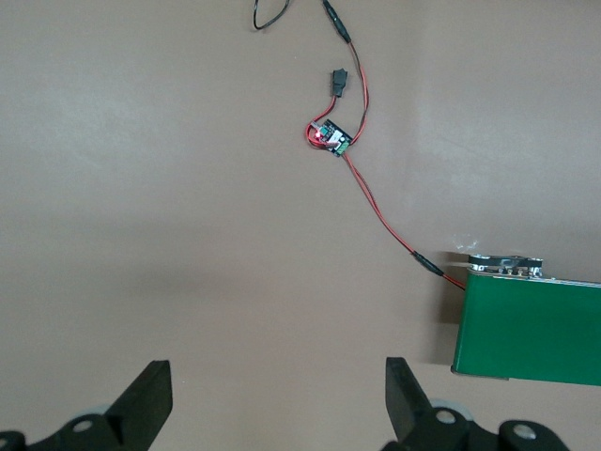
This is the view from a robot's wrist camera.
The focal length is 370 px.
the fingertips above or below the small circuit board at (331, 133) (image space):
Below
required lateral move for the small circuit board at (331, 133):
Right
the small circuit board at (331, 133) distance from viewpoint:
542 millimeters
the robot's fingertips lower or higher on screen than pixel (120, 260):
Lower
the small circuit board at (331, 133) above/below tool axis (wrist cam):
Up 171 millimeters
